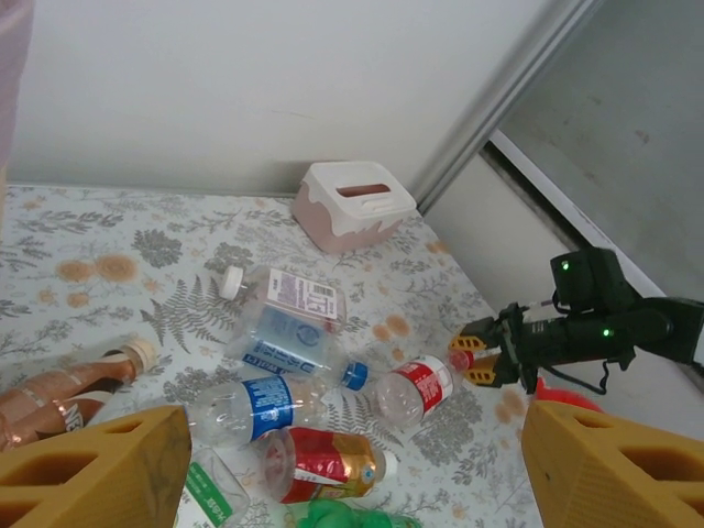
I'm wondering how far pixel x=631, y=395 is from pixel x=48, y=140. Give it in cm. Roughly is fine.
Looks like 96 centimeters.
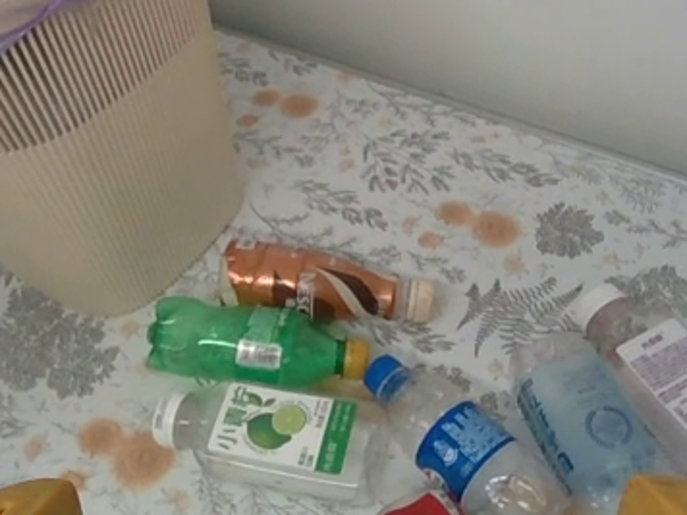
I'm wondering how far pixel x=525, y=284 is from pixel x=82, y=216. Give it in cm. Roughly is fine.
Looks like 35 centimeters.
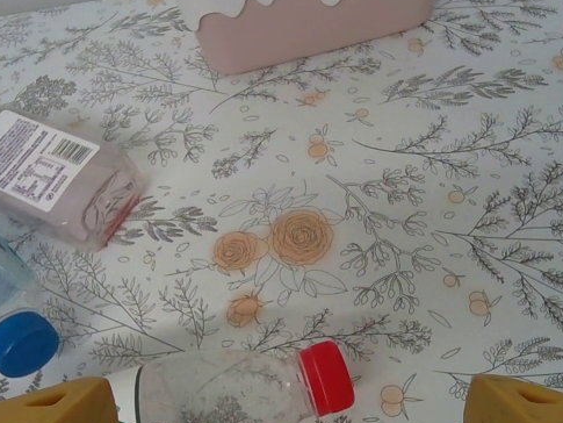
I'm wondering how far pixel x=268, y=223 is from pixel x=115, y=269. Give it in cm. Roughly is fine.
Looks like 10 centimeters.
